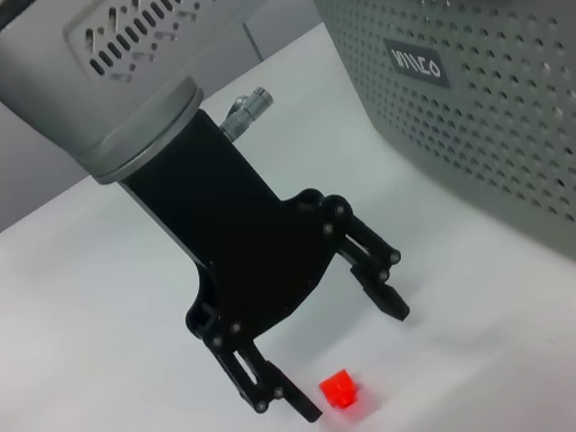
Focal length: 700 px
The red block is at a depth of thirty-four centimetres.
